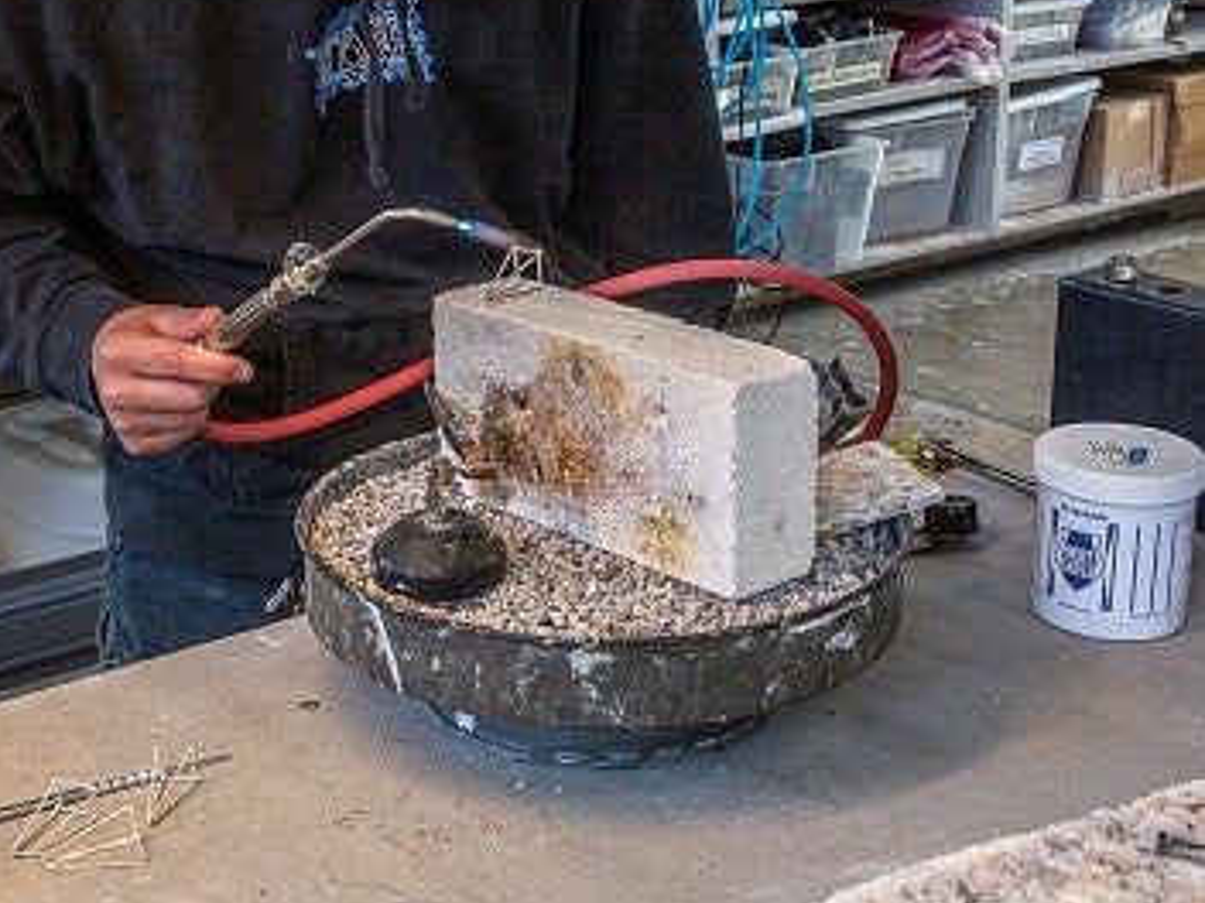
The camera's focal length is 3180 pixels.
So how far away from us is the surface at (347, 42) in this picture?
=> 1.92 meters
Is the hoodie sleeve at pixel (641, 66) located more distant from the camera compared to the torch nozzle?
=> yes
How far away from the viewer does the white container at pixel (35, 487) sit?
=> 3.09 meters
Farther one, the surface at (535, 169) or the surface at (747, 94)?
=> the surface at (747, 94)
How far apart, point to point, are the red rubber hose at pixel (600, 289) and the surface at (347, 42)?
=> 0.24 meters
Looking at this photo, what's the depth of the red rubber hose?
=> 1.80 meters
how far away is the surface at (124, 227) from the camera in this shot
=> 1.94 meters
